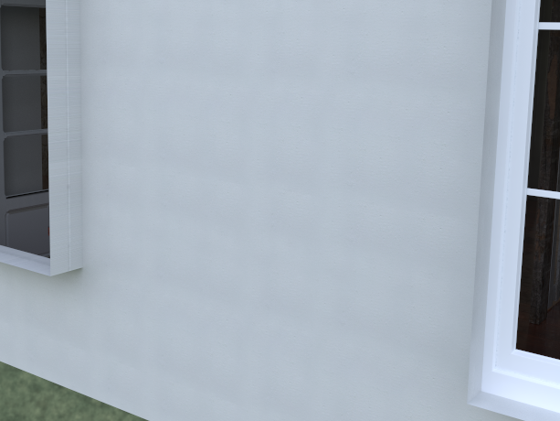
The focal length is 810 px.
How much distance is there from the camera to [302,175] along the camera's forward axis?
3345 mm

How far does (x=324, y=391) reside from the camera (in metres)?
3.45

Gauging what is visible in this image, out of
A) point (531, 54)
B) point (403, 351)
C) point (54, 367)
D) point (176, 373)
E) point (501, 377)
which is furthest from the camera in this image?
point (54, 367)

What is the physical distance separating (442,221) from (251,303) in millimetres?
1018

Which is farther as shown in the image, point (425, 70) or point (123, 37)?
point (123, 37)

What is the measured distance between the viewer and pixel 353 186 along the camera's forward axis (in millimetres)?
3210

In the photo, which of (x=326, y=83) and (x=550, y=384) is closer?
(x=550, y=384)

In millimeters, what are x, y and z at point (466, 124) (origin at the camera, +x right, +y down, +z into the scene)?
(672, -308, 2893)

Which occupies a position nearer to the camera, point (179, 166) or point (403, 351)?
point (403, 351)

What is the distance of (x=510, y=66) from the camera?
263cm

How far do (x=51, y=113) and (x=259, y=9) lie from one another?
124 cm

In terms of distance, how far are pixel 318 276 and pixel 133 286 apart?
1.11 metres

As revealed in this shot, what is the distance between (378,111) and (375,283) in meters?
0.68

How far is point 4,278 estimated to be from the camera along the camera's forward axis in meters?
4.67

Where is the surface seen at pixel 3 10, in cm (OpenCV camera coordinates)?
(-203, -146, 588)

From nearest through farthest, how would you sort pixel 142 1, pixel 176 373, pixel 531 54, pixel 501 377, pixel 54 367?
pixel 531 54
pixel 501 377
pixel 142 1
pixel 176 373
pixel 54 367

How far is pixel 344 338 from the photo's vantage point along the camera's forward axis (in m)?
3.35

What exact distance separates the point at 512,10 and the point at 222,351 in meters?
2.02

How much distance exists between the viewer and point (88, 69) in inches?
157

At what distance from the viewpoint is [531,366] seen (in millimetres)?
2774

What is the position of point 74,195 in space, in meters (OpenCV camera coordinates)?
(-1.04, -0.08, 4.13)

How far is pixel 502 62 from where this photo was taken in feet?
8.66

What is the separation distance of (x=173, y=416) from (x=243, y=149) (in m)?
1.41
